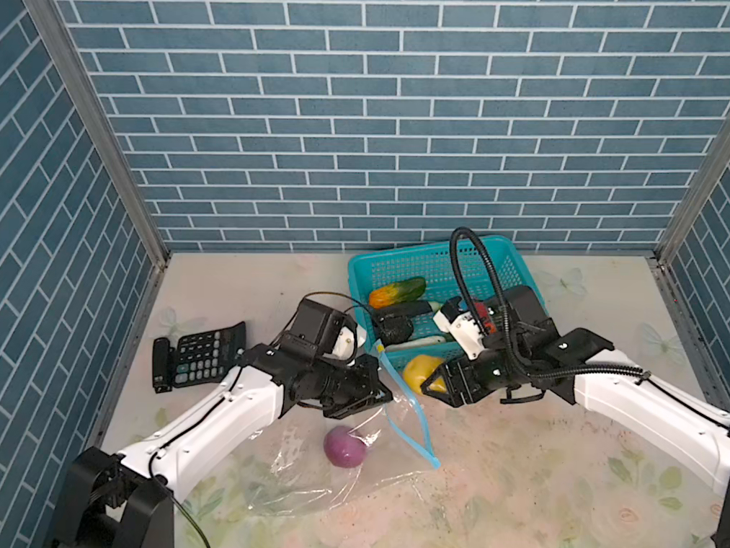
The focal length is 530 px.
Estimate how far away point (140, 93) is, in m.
0.96
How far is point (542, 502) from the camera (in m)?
0.88
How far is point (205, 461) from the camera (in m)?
0.51
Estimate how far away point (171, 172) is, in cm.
109.8
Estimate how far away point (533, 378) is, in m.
0.61
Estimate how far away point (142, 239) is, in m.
1.20
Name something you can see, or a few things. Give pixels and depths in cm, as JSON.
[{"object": "black desk calculator", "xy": [191, 348], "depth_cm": 104.8}]
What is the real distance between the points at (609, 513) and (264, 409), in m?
0.61
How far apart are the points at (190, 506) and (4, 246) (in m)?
0.49
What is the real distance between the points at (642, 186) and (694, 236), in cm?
17.3
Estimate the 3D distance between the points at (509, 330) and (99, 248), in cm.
81.2
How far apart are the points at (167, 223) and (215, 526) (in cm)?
68.0
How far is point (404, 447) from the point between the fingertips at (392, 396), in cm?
7.9
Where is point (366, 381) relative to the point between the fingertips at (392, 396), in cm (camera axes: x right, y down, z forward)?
-3.6, -3.9, -9.2
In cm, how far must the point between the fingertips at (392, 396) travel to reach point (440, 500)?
19.9
